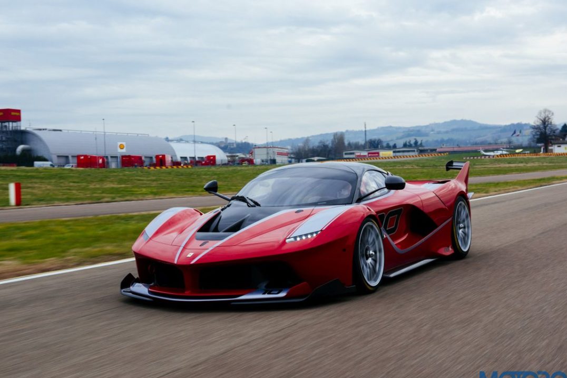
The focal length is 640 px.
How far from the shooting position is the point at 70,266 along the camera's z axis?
7.81 metres

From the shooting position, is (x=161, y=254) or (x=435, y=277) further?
(x=435, y=277)

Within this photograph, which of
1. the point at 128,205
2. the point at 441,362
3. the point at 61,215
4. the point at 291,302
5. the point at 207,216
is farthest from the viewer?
the point at 128,205

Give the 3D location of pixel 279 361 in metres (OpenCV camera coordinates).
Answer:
(-0.02, 0.99, 3.68)

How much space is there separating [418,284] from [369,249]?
0.73m

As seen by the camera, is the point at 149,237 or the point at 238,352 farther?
the point at 149,237

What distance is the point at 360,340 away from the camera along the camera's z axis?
4.10m

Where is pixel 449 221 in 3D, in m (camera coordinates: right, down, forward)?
(1.98, 0.39, 7.58)

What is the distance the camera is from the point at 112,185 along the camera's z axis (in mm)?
31960

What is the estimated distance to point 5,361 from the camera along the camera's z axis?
12.5 ft

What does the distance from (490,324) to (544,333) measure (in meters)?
0.39

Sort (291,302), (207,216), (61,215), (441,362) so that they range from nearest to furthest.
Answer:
(441,362) → (291,302) → (207,216) → (61,215)

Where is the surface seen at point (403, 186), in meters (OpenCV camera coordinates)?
(1.21, -0.02, 6.41)

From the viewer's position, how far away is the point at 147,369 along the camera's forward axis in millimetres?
3571

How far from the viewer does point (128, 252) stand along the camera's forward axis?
29.3ft

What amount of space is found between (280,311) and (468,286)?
2.01 metres

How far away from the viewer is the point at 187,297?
500 cm

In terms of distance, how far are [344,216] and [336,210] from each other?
0.17m

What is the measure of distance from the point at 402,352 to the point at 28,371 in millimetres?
2163

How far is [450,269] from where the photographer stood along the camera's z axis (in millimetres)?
6984

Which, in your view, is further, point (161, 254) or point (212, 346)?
point (161, 254)

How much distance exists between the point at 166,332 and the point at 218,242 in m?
1.01

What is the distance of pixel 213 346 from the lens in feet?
13.1
